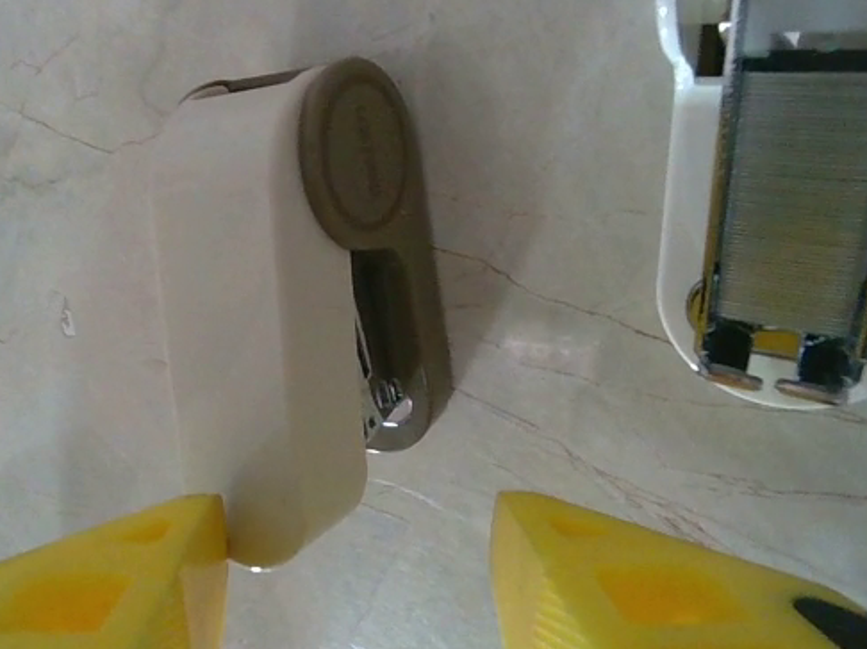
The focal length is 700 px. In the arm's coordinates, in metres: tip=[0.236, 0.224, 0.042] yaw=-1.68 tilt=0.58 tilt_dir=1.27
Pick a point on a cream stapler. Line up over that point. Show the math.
Cream stapler: at (266, 336)
Where the gripper would land: (369, 517)
Offset right in the picture ~ -0.011 m
Offset up in the picture ~ 0.028 m
Picture right, in the arm's axes = (cos(yaw), sin(yaw)) = (cos(-1.68), sin(-1.68)) = (-0.109, -0.994)
Picture up, in the arm's axes = (-sin(yaw), cos(yaw)) = (0.994, -0.109)
Move = offset right * picture right + offset up * picture up = -0.011 * (-0.109, -0.994) + 0.028 * (0.994, -0.109) = (0.029, 0.008) m
Goal = tip + move = (0.236, 0.224) + (0.029, 0.008) = (0.265, 0.232) m
Length of the move = sqrt(0.029**2 + 0.008**2) = 0.030 m
Already lined up (within 0.02 m)? 0.030 >= 0.02, so no
